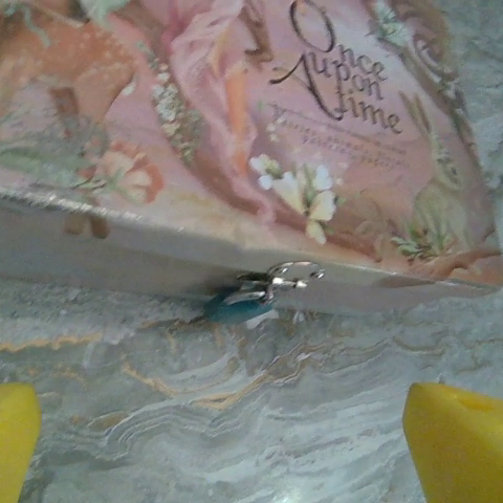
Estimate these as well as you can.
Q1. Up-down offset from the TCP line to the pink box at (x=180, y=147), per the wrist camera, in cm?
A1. 4.5 up

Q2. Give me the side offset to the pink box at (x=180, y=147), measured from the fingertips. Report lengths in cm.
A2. 1.1 to the left

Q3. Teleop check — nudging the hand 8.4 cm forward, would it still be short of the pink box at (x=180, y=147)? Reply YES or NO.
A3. NO

